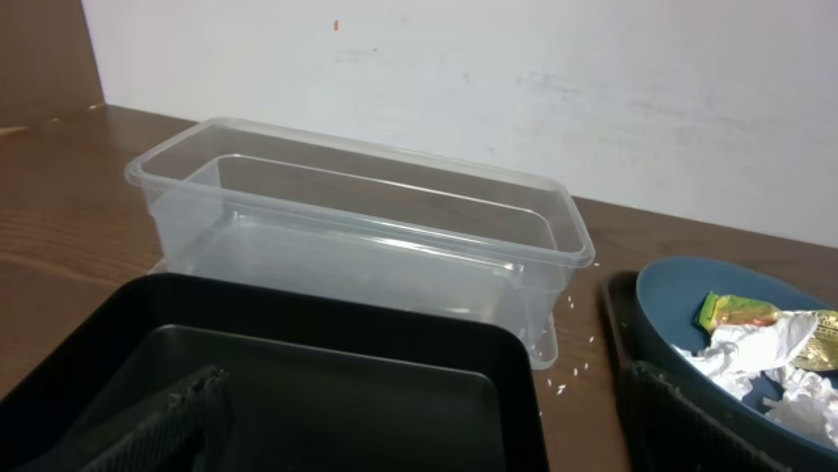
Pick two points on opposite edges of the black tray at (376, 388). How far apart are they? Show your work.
True size ≈ 27.1 cm
Opposite edges: (33, 372), (529, 372)
Size in the image = 529 - 33 = 496 px
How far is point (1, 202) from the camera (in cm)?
40.0
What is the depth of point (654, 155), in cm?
57.0
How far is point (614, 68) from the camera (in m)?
0.522
